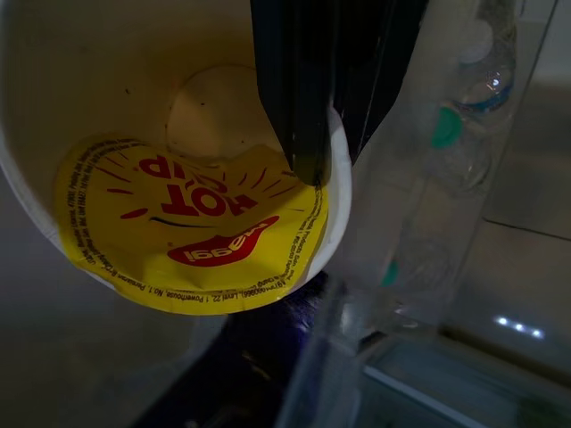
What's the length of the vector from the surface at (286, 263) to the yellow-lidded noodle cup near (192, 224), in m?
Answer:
0.044 meters
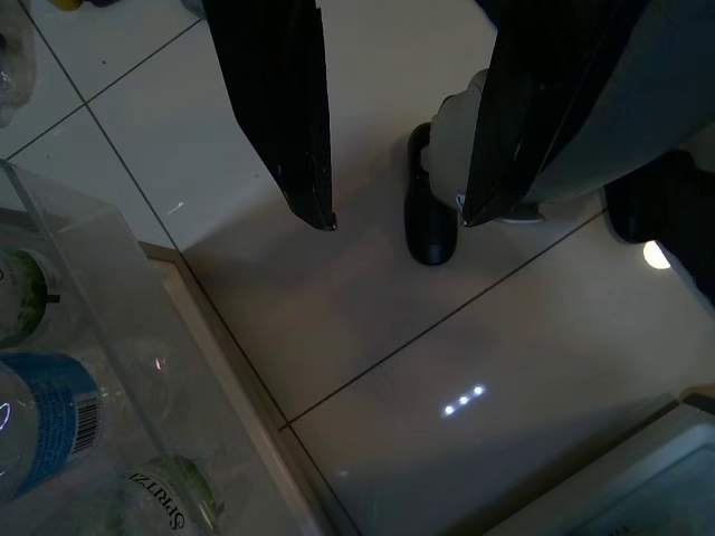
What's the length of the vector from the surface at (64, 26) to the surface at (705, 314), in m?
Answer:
1.029 meters
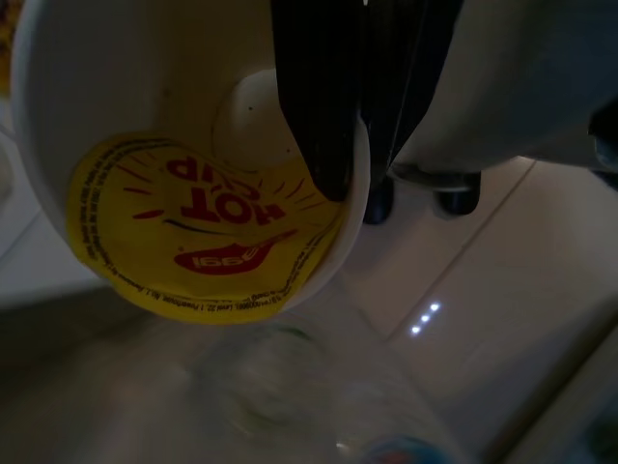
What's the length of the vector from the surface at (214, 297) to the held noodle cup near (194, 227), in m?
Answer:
0.033 meters
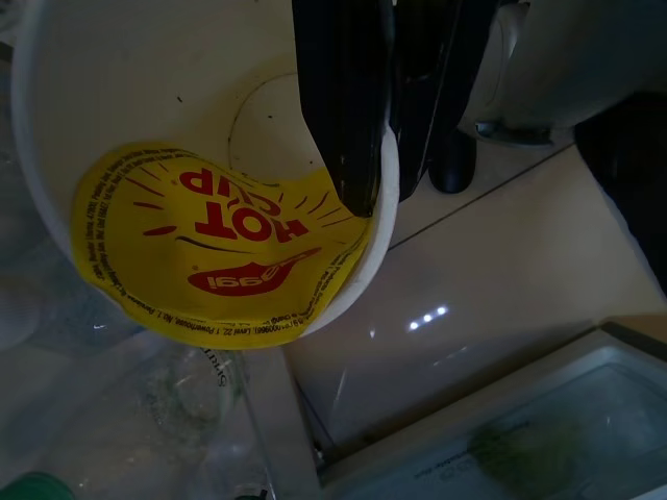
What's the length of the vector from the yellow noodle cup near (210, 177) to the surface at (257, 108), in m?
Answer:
0.048 meters
